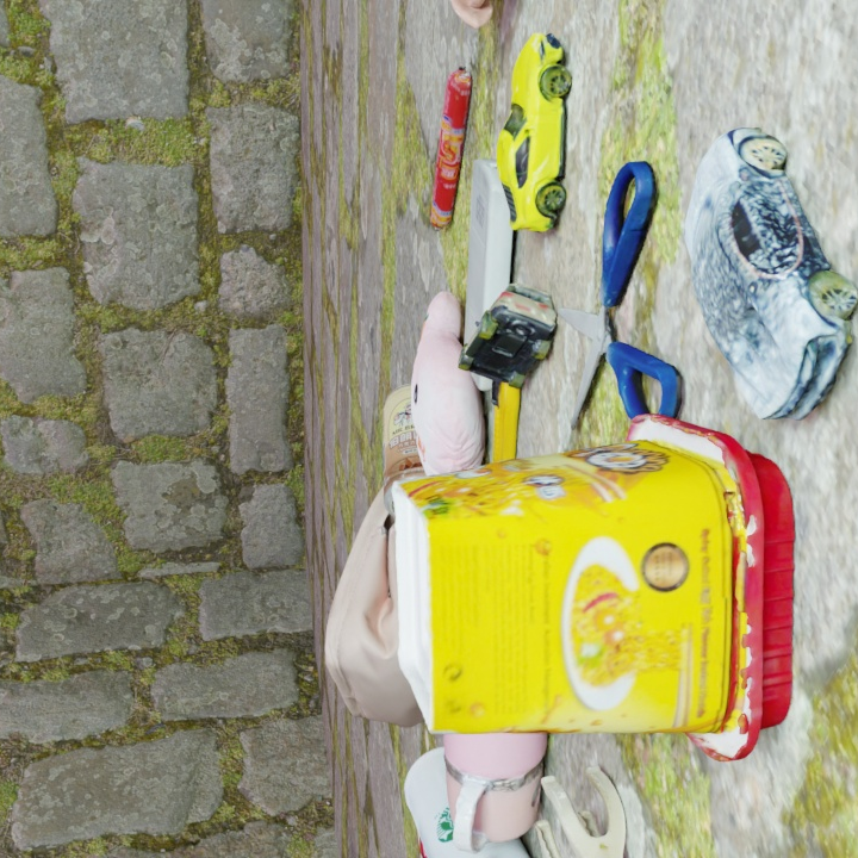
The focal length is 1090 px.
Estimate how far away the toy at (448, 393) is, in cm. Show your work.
Endpoints: (437, 292), (466, 470)
Physical size ~ 13.6 cm
Size in pixels = sqrt((466 - 437)**2 + (470 - 292)**2) = 180 px
Distance = focal length * physical size / size in pixels = 1090 * 13.6 / 180 = 82.4 cm
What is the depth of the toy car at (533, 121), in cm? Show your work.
Endpoints: (537, 34), (528, 230)
Physical size ~ 10.7 cm
Size in pixels = sqrt((537 - 528)**2 + (230 - 34)**2) = 196 px
Distance = focal length * physical size / size in pixels = 1090 * 10.7 / 196 = 59.5 cm
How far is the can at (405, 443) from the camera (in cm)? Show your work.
Endpoints: (407, 386), (386, 499)
Physical size ~ 9.7 cm
Size in pixels = sqrt((407 - 386)**2 + (499 - 386)**2) = 115 px
Distance = focal length * physical size / size in pixels = 1090 * 9.7 / 115 = 91.9 cm
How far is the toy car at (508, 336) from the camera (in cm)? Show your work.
Endpoints: (538, 291), (489, 379)
Physical size ~ 6.0 cm
Size in pixels = sqrt((538 - 489)**2 + (379 - 291)**2) = 101 px
Distance = focal length * physical size / size in pixels = 1090 * 6.0 / 101 = 64.8 cm
